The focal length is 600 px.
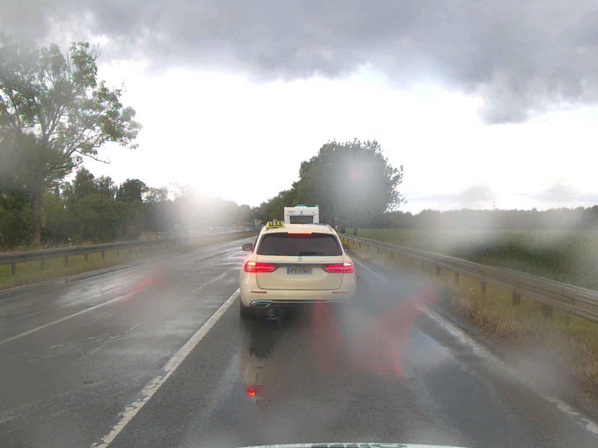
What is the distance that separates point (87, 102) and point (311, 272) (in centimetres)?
2350

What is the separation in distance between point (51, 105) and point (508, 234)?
2530 centimetres

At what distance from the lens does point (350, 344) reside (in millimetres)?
7735

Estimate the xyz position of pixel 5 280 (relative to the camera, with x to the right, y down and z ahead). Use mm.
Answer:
(-8411, 1538, 17718)

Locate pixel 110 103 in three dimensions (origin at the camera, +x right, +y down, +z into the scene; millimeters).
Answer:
(-10701, -6522, 34865)

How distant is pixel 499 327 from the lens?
27.7 ft

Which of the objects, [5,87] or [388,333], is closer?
[388,333]

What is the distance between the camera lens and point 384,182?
68926mm

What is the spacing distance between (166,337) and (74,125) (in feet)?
90.3

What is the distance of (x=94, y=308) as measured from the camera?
11.1 m

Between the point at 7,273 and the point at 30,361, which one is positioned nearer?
the point at 30,361

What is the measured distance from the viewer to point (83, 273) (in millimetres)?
20513

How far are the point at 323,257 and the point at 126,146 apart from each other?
2926cm

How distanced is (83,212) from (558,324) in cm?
6222

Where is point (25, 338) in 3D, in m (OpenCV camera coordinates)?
(-3.67, 1.47, 8.31)

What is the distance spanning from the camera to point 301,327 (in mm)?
8631

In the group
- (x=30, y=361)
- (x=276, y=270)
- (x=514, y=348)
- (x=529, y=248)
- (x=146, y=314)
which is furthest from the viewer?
(x=529, y=248)

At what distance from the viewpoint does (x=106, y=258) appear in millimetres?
27491

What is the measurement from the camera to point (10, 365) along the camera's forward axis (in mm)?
6840

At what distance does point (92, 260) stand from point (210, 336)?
19340mm

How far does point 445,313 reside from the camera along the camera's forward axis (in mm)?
10139

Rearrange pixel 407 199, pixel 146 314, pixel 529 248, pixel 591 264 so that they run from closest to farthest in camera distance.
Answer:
1. pixel 146 314
2. pixel 591 264
3. pixel 529 248
4. pixel 407 199
